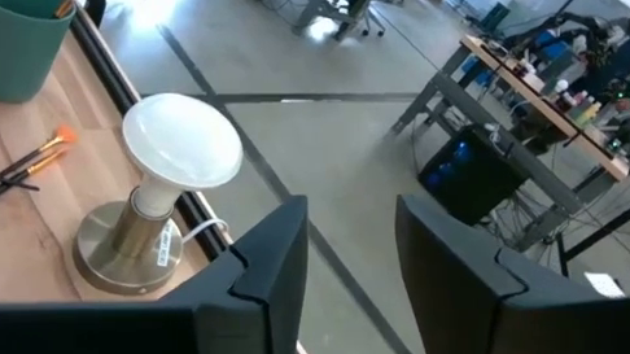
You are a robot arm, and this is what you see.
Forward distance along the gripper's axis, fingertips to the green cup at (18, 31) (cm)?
31.5 cm
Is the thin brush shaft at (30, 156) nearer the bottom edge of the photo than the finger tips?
No
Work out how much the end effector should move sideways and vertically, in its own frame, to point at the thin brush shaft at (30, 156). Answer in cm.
Left: 30.7 cm, down: 10.6 cm
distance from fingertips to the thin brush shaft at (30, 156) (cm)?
44.2 cm
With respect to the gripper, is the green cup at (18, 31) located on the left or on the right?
Left
